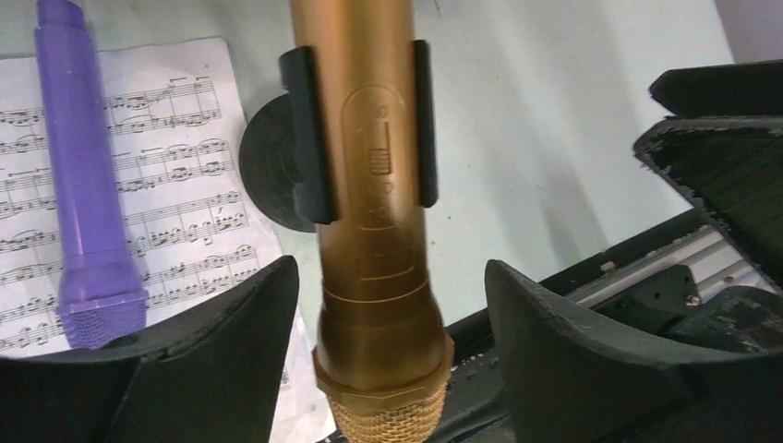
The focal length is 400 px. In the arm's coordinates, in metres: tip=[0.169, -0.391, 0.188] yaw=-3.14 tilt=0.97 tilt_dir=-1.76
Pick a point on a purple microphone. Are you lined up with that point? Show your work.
Purple microphone: pixel (102, 306)
Going straight down, the gripper lands at: (389, 270)
Offset right in the image ≈ -0.145 m
Offset up in the image ≈ -0.027 m
Image right, in the arm's axes = (cos(yaw), sin(yaw)) = (cos(-3.14), sin(-3.14)) = (-1.000, -0.002)
Image up, in the arm's axes = (-sin(yaw), cos(yaw)) = (0.002, -1.000)
Move = offset right × image right + offset up × image up = -0.145 × (-1.000, -0.002) + (-0.027) × (0.002, -1.000) = (0.145, 0.027) m
Target = tip + move = (0.169, -0.391) + (0.145, 0.027) = (0.314, -0.364) m
Distance to move = √(0.145² + 0.027²) = 0.147 m
Lined up (within 0.02 m)? 0.147 ≥ 0.02, so no
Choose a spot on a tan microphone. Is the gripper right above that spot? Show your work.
Tan microphone: pixel (355, 68)
Going straight down, the gripper lands at: (389, 270)
Offset right in the image ≈ -0.022 m
Offset up in the image ≈ 0.053 m
Image right, in the arm's axes = (cos(yaw), sin(yaw)) = (cos(-3.14), sin(-3.14)) = (-1.000, -0.002)
Image up, in the arm's axes = (-sin(yaw), cos(yaw)) = (0.002, -1.000)
Move = offset right × image right + offset up × image up = -0.022 × (-1.000, -0.002) + 0.053 × (0.002, -1.000) = (0.022, -0.053) m
Target = tip + move = (0.169, -0.391) + (0.022, -0.053) = (0.191, -0.444) m
Distance to move = √(0.022² + (-0.053)²) = 0.057 m
Lined up (within 0.02 m)? 0.057 ≥ 0.02, so no
